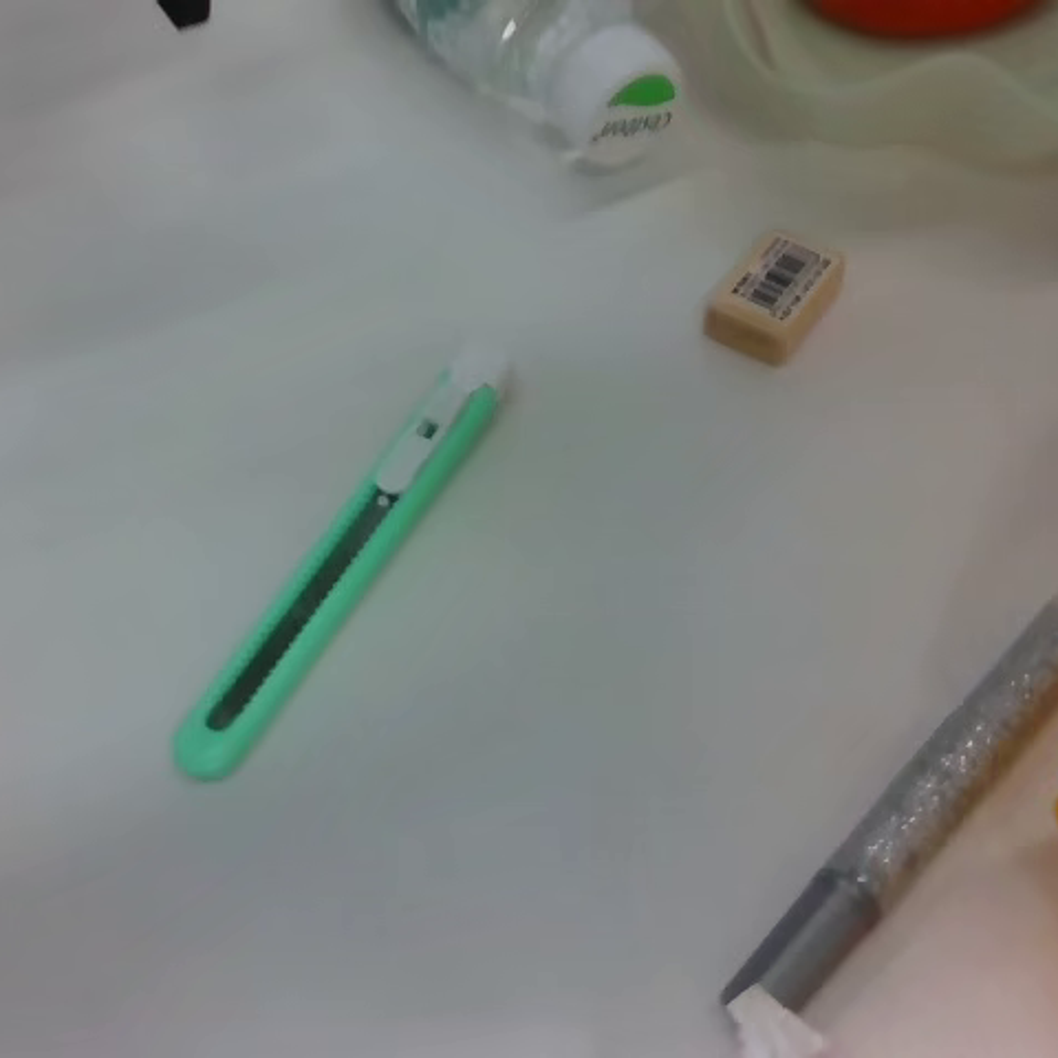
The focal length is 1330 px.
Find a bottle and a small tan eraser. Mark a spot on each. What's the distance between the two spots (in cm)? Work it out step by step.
Bottle: pixel (571, 65), depth ≈ 34.6 cm
Small tan eraser: pixel (763, 309), depth ≈ 32.9 cm
Difference in the image plane ≈ 8.0 cm
Depth difference = 34.6 − 32.9 = 1.7 cm
Total distance = √(difference in the image plane² + depth difference²) = √(8.0² + 1.7²) = 8.2 cm
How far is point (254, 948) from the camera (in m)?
0.271
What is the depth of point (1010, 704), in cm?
27.6
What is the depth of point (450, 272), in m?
0.364
